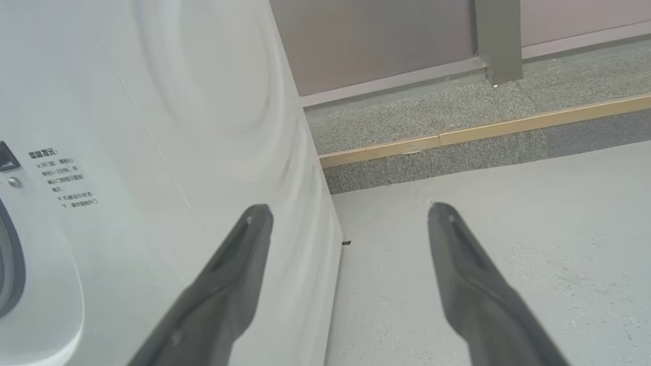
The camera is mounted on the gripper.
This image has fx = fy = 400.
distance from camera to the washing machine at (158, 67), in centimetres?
33.2 centimetres
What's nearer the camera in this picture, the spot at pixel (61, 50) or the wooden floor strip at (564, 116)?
the spot at pixel (61, 50)
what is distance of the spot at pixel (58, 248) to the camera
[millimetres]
348 millimetres
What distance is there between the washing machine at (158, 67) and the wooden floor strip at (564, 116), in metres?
0.851 metres
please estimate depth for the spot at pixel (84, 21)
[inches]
10.4 inches
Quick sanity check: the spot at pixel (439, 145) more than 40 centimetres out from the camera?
yes
